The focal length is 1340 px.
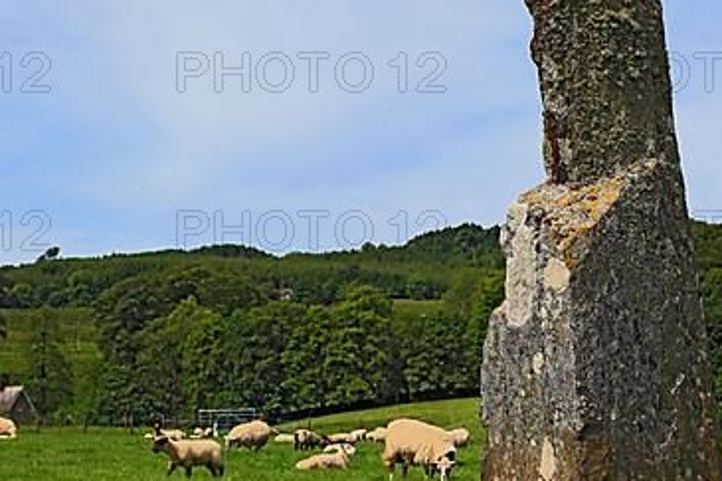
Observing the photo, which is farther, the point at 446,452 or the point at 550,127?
the point at 446,452

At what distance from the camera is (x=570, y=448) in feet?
27.9

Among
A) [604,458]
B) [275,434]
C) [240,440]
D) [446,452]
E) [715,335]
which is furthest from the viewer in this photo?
[715,335]

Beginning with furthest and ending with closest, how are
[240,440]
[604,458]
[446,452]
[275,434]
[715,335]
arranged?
[715,335]
[275,434]
[240,440]
[446,452]
[604,458]

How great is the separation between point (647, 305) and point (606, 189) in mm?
847

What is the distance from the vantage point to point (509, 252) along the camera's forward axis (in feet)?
31.1

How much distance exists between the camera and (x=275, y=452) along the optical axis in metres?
37.6

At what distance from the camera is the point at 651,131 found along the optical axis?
9.41 m

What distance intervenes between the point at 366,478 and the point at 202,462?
3.78 metres

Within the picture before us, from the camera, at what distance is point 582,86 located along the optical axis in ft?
30.6

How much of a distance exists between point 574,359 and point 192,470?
20.5m

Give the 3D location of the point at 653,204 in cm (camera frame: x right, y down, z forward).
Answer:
(198, -24, 909)

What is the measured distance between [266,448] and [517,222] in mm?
32497

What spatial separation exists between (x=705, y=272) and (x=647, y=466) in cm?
6684

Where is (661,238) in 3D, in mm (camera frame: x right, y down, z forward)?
(2035, -13, 9086)

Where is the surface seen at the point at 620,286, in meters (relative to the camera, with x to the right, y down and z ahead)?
(1.71, 0.30, 8.84)

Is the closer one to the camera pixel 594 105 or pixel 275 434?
pixel 594 105

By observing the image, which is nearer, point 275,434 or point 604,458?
point 604,458

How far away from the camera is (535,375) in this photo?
29.1 feet

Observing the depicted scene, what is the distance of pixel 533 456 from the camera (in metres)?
8.79

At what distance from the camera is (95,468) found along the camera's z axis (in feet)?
90.0

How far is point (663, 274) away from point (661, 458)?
4.07 ft

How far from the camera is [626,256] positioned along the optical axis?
8920 mm
